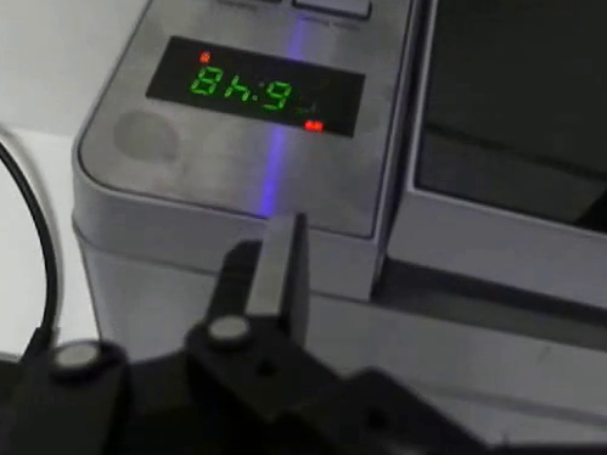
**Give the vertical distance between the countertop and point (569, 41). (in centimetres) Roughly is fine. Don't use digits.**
Nineteen centimetres.

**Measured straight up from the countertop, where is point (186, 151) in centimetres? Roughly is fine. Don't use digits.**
Twenty-four centimetres.

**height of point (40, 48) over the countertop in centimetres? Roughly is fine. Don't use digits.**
Zero centimetres.

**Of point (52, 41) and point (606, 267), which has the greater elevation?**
Point (606, 267).

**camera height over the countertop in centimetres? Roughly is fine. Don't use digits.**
Thirty-seven centimetres.

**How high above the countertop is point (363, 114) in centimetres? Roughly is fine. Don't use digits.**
Twenty-one centimetres.

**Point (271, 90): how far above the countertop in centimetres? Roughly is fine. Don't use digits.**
Twenty-one centimetres.

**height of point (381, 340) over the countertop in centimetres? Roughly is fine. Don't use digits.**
Twenty-six centimetres.

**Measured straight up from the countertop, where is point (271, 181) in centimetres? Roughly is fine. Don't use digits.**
Twenty-four centimetres.

